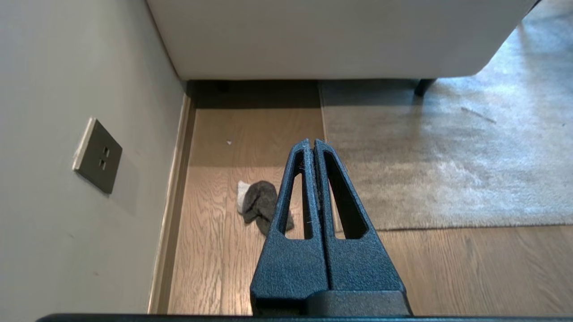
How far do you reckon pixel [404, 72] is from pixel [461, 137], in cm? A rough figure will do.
Somewhere around 29 centimetres.

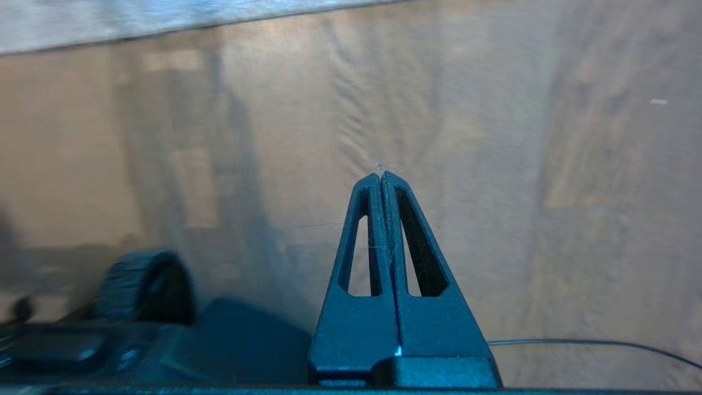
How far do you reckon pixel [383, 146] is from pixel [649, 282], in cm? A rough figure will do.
Somewhere around 44 centimetres.

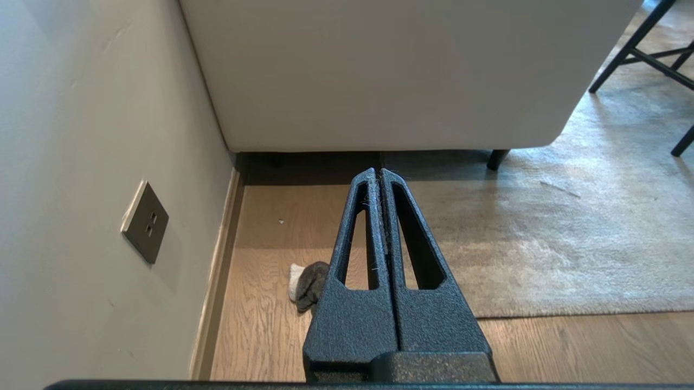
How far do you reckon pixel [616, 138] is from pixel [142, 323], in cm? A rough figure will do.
Somewhere around 141 centimetres.

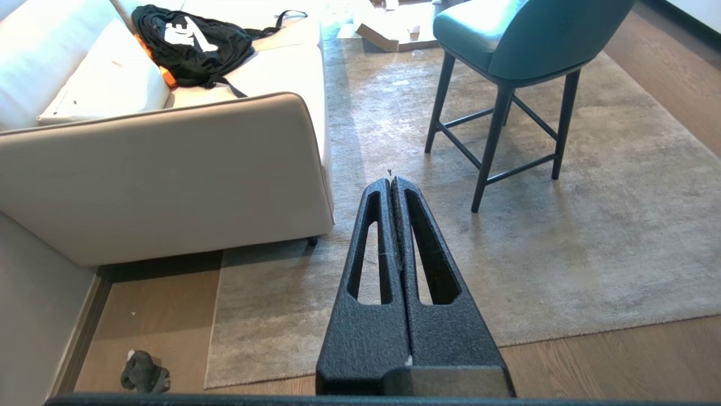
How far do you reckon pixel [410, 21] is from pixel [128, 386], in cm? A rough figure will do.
Somewhere around 232 centimetres.

